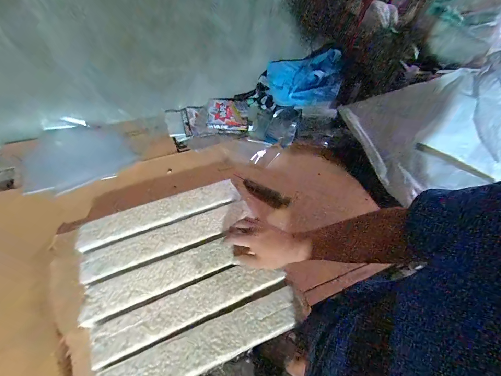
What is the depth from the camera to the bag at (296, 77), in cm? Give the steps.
Opposite edges: (258, 81), (342, 60)
True size across the view ≈ 27.9 cm
Apparent size = √((342 - 258)² + (81 - 60)²) = 87 px
Focal length ≈ 250 px
Distance from the camera = focal length · true size / apparent size = 250 · 27.9 / 87 = 80.2 cm
